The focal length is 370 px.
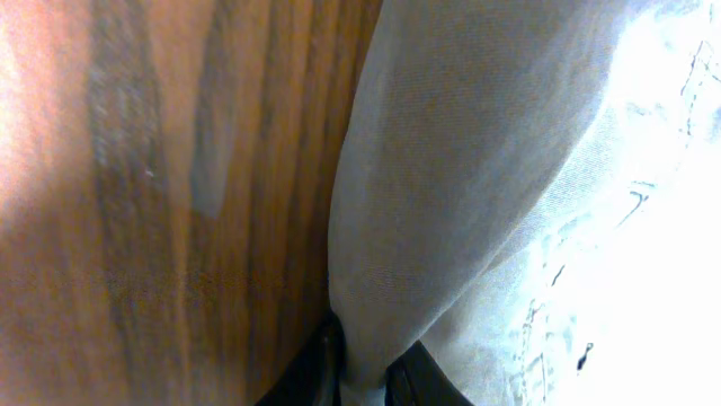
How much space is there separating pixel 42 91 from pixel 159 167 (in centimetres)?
1.8

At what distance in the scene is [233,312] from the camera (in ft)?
0.26

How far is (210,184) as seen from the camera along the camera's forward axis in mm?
67

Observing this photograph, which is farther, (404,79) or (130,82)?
(404,79)

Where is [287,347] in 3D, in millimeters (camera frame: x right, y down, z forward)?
(-20, 37, 94)

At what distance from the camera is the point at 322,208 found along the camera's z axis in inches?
3.33

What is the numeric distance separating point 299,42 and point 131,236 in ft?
0.15

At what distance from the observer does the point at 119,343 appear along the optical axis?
67 mm

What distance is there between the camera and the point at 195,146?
2.49 inches

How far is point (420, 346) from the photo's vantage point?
7.3 centimetres

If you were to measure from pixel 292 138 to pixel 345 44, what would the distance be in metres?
0.02

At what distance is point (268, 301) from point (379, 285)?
0.03 m

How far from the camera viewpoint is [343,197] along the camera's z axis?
82 millimetres

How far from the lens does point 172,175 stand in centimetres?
6.3

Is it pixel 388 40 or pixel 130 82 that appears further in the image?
pixel 388 40

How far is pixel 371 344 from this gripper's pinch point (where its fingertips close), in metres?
0.01

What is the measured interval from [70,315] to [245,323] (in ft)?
0.11

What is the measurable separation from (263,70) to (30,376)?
0.07 metres

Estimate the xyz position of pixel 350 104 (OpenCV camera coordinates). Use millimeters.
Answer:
(-3, -22, 80)

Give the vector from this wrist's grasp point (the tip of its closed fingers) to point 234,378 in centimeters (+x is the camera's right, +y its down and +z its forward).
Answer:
(-3.0, 0.8, -0.8)

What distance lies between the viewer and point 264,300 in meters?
0.08

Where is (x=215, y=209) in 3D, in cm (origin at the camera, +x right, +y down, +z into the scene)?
(-2.8, 0.1, 6.9)
